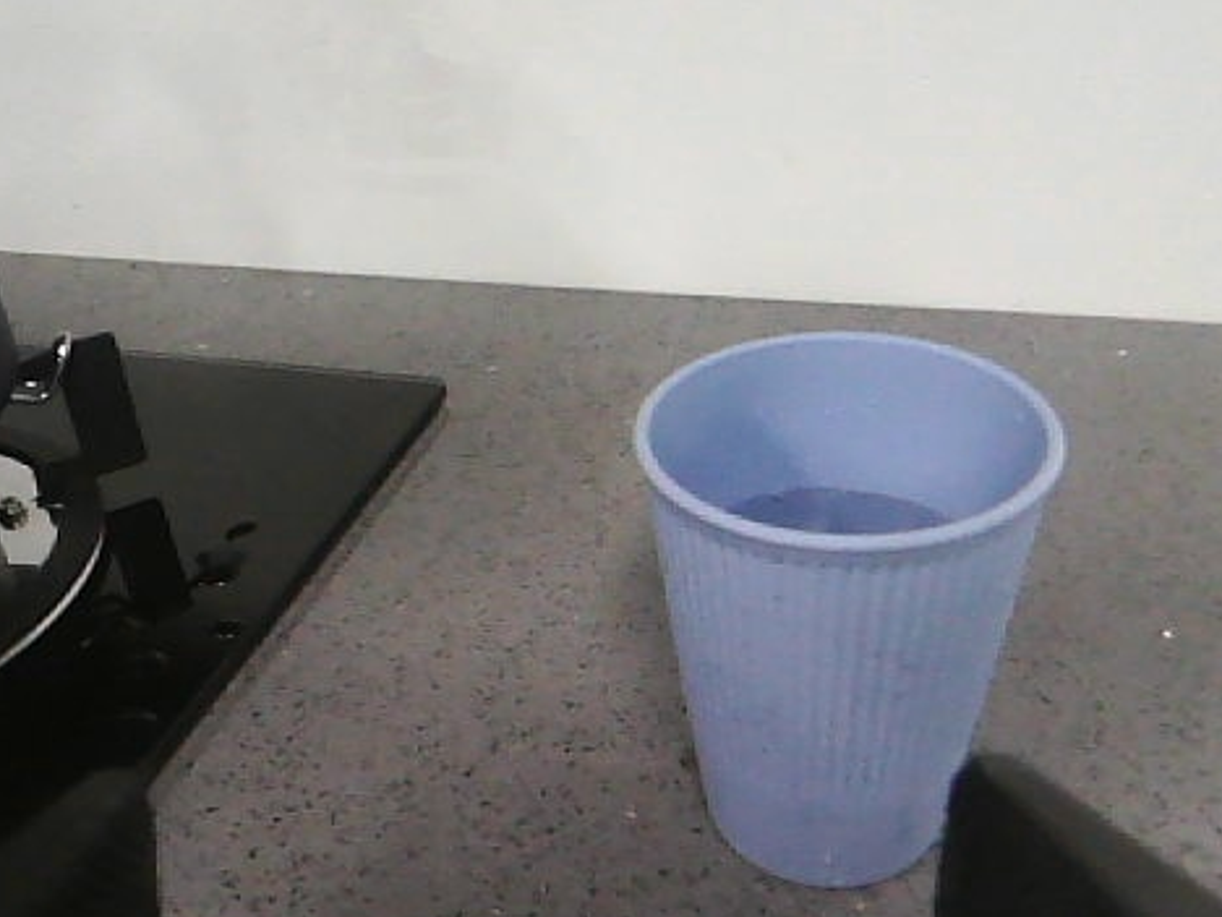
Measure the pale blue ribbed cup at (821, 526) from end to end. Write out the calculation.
Real span ≈ 11.9 cm
Opposite edges: (720, 828), (886, 335)
Span in the image = √((886 − 720)² + (828 − 335)²) = 520 px
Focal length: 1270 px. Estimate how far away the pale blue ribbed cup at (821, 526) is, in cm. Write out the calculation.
Depth = focal length × real span / span in the image = 1270 × 11.9 / 520 = 29.1 cm
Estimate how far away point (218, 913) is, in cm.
30.2
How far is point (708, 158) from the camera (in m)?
0.525
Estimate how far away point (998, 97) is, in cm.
47.9
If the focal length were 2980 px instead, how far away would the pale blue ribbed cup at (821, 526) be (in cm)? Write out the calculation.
Depth = focal length × real span / span in the image = 2980 × 11.9 / 520 = 68.2 cm
